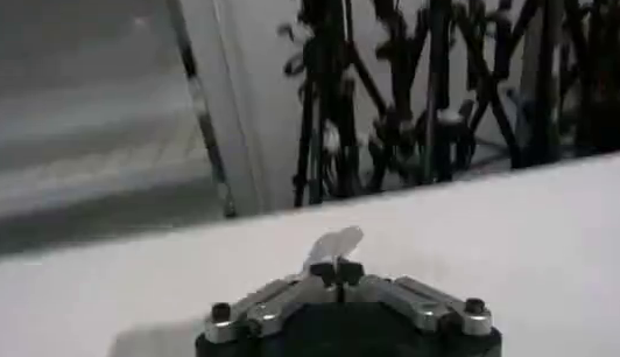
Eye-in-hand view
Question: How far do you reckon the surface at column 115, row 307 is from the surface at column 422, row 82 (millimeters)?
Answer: 801 mm

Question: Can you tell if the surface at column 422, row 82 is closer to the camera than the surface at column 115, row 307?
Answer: no

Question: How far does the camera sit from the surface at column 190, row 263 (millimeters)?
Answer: 298 mm

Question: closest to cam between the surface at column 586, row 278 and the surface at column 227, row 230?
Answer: the surface at column 586, row 278

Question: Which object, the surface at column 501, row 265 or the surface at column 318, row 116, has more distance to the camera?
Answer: the surface at column 318, row 116

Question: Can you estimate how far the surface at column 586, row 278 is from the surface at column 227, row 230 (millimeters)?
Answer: 261 mm

